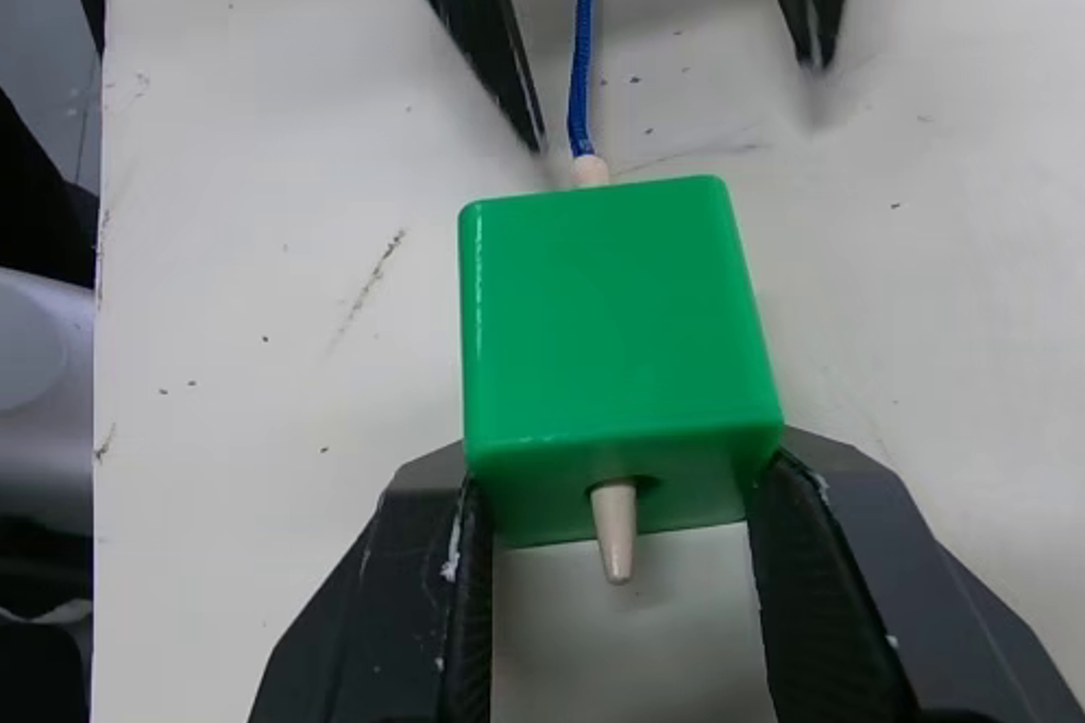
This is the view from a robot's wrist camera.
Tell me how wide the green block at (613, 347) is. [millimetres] 29mm
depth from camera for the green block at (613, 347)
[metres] 0.082m
